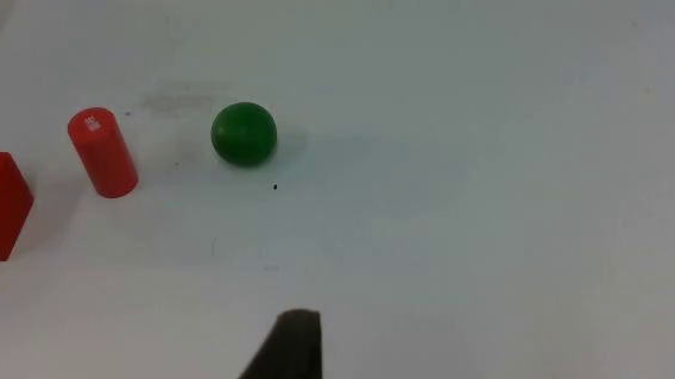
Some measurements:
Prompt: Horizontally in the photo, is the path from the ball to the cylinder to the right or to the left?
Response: left

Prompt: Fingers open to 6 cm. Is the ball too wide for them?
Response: No

